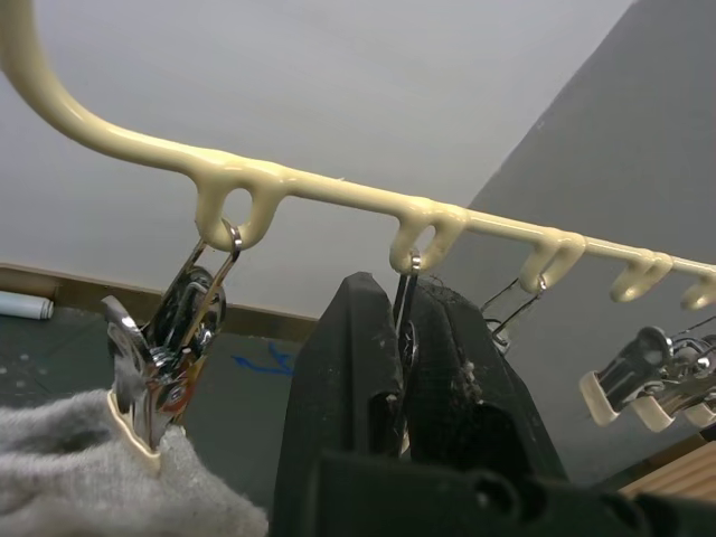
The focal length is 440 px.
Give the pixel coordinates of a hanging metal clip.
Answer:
[407, 337]

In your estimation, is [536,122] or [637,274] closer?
[637,274]

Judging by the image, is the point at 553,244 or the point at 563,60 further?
the point at 563,60

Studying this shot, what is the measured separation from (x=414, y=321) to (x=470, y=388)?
0.02 meters

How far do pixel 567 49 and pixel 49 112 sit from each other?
0.91m

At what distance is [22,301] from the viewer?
2.835ft

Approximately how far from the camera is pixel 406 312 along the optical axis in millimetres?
89

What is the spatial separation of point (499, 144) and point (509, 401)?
2.986 ft

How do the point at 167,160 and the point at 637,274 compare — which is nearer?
the point at 167,160

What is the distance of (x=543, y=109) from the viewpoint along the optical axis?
855 millimetres

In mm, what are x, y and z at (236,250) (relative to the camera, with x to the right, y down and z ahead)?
(-26, -4, 95)

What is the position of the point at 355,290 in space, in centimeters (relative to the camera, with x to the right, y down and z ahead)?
(0.0, 0.4, 8.5)

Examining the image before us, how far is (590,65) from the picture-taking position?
2.488 ft

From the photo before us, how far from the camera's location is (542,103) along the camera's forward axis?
2.772 feet

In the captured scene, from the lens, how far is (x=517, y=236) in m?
0.11

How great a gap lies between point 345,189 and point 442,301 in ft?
0.10

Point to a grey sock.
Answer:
(101,492)

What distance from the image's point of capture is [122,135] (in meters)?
0.08

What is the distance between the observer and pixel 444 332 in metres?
0.07
